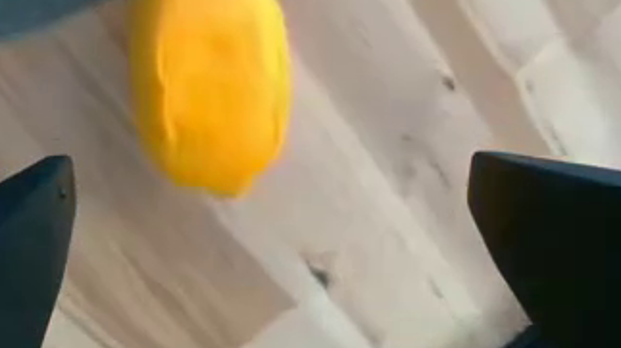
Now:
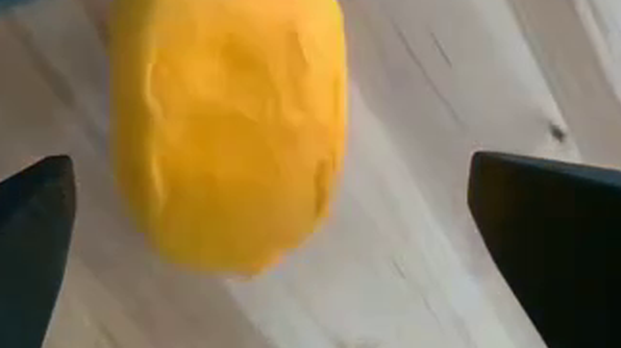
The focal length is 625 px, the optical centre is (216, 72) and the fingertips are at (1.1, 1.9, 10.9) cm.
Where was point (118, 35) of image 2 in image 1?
[132, 40]
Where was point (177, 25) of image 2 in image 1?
[174, 31]
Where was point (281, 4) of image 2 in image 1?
[242, 10]
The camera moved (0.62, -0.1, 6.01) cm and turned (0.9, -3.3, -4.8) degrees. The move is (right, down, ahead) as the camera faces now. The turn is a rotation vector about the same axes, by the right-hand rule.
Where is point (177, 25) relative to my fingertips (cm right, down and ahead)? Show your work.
Match in image 1: (174, 31)
Lens distortion: small
Corrected for the turn = (174, 31) rotated by (-0.9, 3.3, 4.8) degrees = (213, 39)
Shift in x = 213 - 177 = 36 px
Pixels from centre = 213 - 216 = -3 px
Depth = (focal length · move right - pixels from centre · move ahead) / shift = (625 · 0.62 - (-3) · 6.01) / 36 = (387.5 - (-18.03)) / 36 = 405.53 / 36 = 11.3 cm
Right of the camera = (x - centre x) · depth / focal length = (177 - 216) · 11.3 / 625 = -0.7 cm
Down from the camera = (y - centre y) · depth / focal length = (25 - 72) · 11.3 / 625 = -0.8 cm
From the fingertips = (right, down, depth) - fingertips = (-0.7, -0.8, 11.3) - (1.1, 1.9, 10.9) = (-1.8, -2.7, 0.4) cm
Between the fingers? no
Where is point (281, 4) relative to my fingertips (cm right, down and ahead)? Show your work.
Match in image 1: (242, 10)
Lens distortion: small
Corrected for the turn = (242, 10) rotated by (-0.9, 3.3, 4.8) degrees = (283, 24)
Shift in y = 24 - 4 = 20 px
Pixels from centre = 24 - 72 = -48 px
Depth = (focal length · move down - pixels from centre · move ahead) / shift = (625 · (-0.1) - (-48) · 6.01) / 20 = (-62.5 - (-288.48)) / 20 = 225.98 / 20 = 11.3 cm
Right of the camera = (x - centre x) · depth / focal length = (281 - 216) · 11.3 / 625 = 1.2 cm
Down from the camera = (y - centre y) · depth / focal length = (4 - 72) · 11.3 / 625 = -1.2 cm
From the fingertips = (right, down, depth) - fingertips = (1.2, -1.2, 11.3) - (1.1, 1.9, 10.9) = (0.1, -3.1, 0.4) cm
Between the fingers? no
